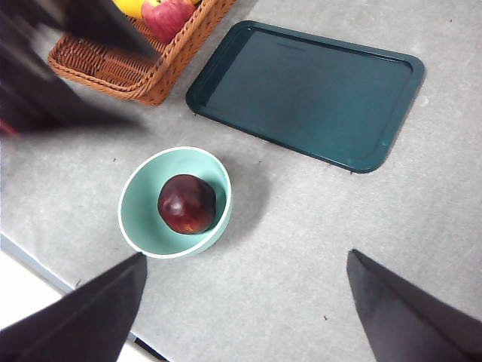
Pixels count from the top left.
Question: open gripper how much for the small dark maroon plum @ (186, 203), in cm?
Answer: around 5.8 centimeters

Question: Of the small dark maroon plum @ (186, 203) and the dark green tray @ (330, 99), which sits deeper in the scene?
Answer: the dark green tray

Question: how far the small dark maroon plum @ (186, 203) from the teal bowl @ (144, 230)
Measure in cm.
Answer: around 6.6 centimeters

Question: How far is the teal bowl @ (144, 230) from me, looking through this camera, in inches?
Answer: around 14.3 inches

